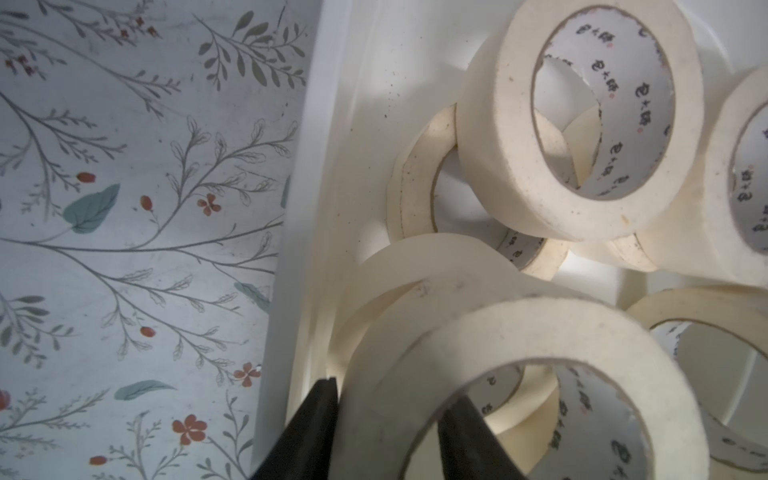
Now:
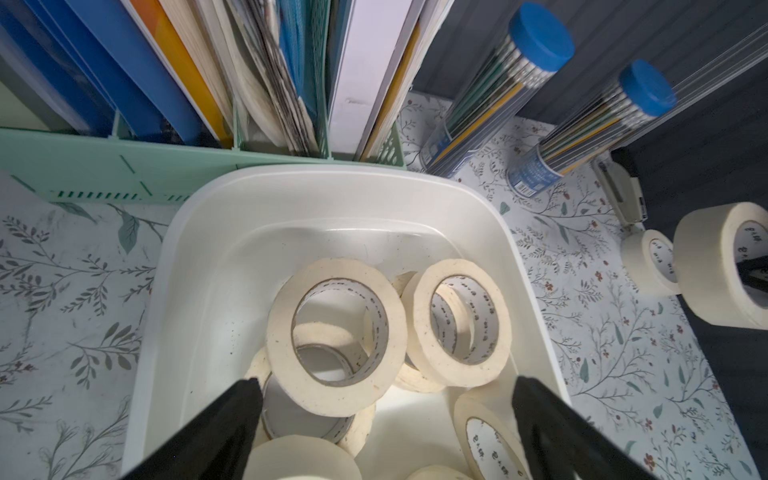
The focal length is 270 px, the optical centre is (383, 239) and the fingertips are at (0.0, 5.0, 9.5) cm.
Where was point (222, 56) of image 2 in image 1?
out of view
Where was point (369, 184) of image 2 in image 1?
out of view
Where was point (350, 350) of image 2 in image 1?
[557, 164]
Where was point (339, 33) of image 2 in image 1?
out of view
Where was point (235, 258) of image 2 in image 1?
out of view
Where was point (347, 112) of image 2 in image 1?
out of view
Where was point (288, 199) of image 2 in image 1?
out of view
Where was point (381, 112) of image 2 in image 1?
out of view
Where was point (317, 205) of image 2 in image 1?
out of view
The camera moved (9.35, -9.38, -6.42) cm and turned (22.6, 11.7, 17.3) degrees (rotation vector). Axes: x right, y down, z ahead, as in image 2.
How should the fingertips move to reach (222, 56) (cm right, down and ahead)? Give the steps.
Match in image 1: out of view, so can't triangulate
Estimated depth ≈ 20.8 cm
Right of the camera ≈ -12.5 cm
Down from the camera ≈ -13.3 cm
Offset = (right, down, depth) - fingertips = (-12.5, -13.3, 20.8) - (0.0, 5.0, 9.5) = (-12.5, -18.3, 11.3) cm
Would closing now pinch that exact spot? no
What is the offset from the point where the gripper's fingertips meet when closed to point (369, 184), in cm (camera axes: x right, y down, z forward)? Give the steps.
Match in image 1: out of view, so can't triangulate
Estimated depth ≈ 27.6 cm
Right of the camera ≈ -1.5 cm
Down from the camera ≈ -5.3 cm
Offset = (right, down, depth) - fingertips = (-1.5, -5.3, 27.6) - (0.0, 5.0, 9.5) = (-1.5, -10.3, 18.1) cm
Would closing now pinch that exact spot? no
